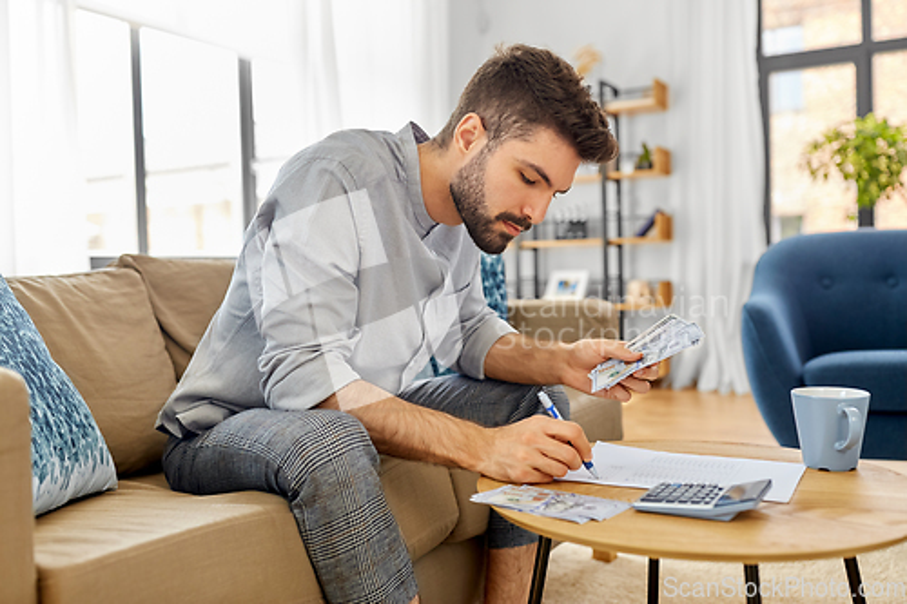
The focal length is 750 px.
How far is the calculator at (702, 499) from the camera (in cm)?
79.8
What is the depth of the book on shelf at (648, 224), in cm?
436.7
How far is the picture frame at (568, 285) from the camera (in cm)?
469.9
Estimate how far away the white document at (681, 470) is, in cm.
97.6
